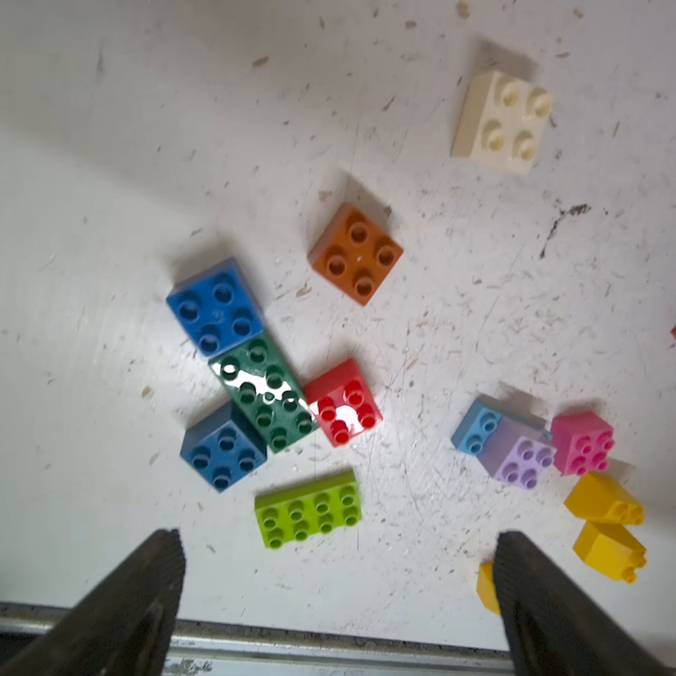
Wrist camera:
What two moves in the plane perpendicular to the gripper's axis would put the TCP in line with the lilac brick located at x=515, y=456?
right by 104 millimeters, down by 71 millimeters

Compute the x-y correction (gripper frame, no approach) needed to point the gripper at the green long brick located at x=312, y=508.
left by 16 millimeters, down by 102 millimeters

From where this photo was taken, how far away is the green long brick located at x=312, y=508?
229 millimeters

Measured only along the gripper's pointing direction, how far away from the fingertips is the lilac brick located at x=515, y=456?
106 millimeters

